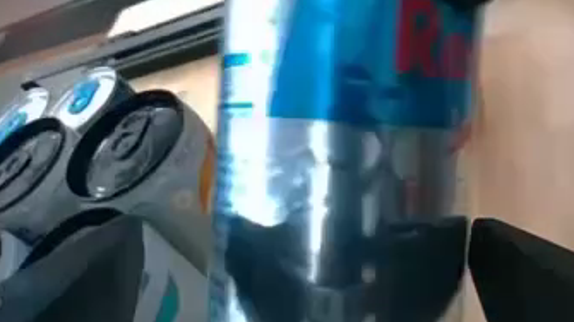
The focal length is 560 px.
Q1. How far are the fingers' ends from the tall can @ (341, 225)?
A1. 19mm

